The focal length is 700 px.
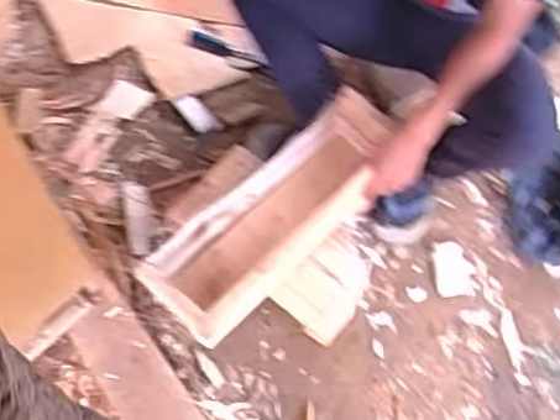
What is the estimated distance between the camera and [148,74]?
1.694 metres

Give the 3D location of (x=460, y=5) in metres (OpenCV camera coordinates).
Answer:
(0.353, -0.401, 1.384)

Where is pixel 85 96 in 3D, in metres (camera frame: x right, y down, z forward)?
(-0.466, -0.272, 1.664)

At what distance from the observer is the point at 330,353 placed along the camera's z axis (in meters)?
1.429

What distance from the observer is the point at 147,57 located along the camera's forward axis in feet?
5.686

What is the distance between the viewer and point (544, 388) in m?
1.498

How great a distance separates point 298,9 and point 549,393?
963 millimetres

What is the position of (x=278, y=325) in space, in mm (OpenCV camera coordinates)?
(-3, 237, 1436)

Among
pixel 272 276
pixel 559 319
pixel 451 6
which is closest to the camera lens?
pixel 272 276

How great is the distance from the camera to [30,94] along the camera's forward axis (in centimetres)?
167.0

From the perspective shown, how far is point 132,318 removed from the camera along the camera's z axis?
1352 mm

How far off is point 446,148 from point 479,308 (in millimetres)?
413

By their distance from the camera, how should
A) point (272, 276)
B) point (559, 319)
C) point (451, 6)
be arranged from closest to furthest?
point (272, 276), point (451, 6), point (559, 319)

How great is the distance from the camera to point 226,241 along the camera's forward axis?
1.330 meters

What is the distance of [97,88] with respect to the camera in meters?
1.670

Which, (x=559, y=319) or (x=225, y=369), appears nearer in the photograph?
(x=225, y=369)

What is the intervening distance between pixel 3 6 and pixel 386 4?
40.04 inches

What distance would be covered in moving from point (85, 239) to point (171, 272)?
0.962 ft

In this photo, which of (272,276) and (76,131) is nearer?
(272,276)

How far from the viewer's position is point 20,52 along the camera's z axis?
1.744 meters

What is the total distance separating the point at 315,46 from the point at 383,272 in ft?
1.692

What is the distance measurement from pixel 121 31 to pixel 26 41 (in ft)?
0.801

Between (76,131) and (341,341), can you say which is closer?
(341,341)
